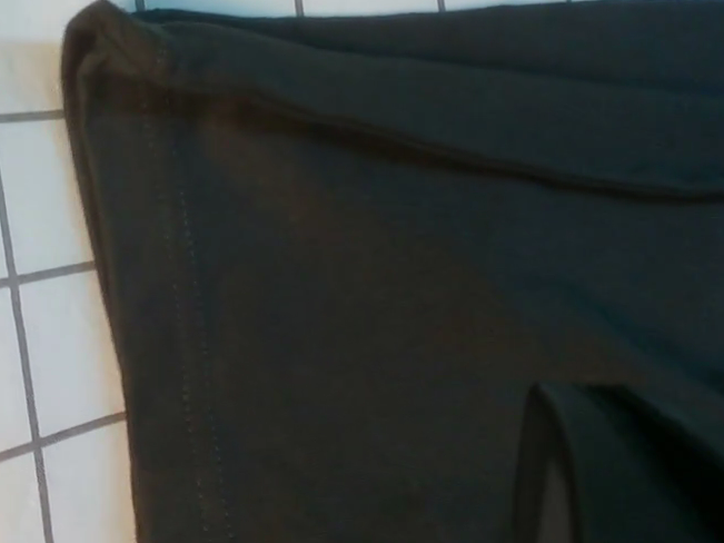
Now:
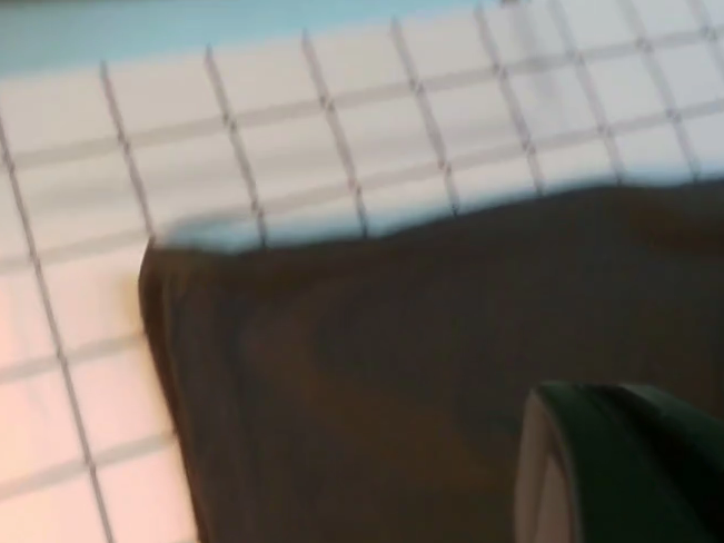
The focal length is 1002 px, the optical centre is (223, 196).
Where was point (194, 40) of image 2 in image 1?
out of view
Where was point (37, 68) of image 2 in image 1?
out of view
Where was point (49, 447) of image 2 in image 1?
out of view
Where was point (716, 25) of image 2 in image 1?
out of view
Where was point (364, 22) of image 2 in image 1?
out of view
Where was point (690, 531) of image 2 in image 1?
on the gripper
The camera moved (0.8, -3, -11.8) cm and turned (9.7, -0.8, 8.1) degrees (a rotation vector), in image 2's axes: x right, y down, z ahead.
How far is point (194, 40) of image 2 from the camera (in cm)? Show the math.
In image 1: out of view, so can't triangulate
Estimated depth ≈ 40.8 cm
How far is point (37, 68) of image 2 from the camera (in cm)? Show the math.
In image 1: out of view, so can't triangulate
Estimated depth ≈ 38.2 cm
